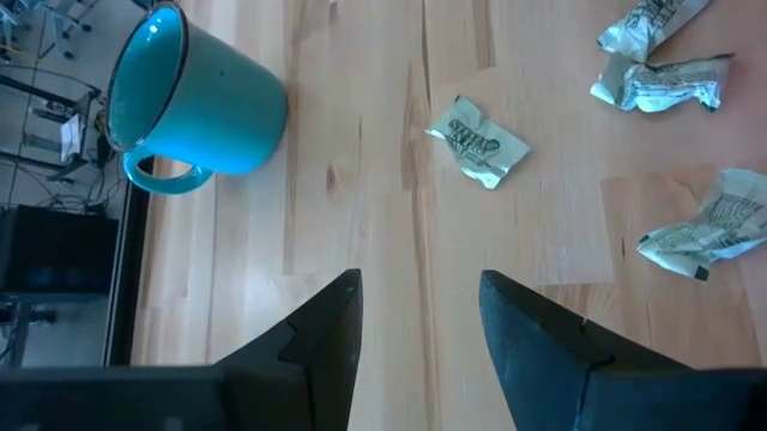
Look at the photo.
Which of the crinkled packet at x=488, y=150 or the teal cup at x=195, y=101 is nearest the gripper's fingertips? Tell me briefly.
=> Should be the crinkled packet.
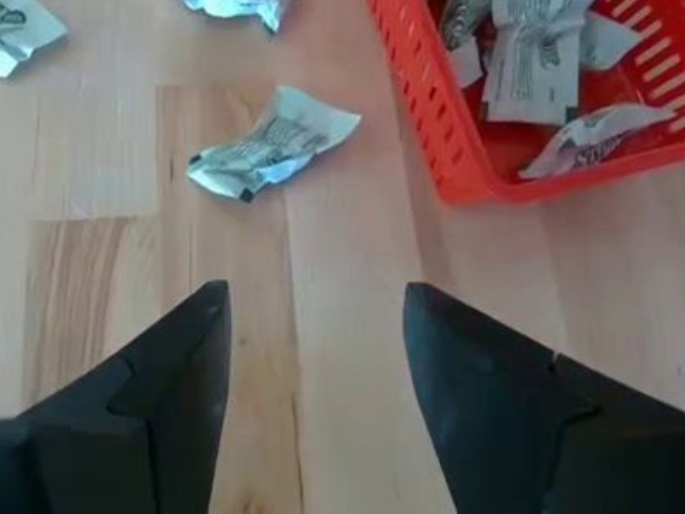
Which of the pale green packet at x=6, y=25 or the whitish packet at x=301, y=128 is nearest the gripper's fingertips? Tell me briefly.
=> Should be the whitish packet.
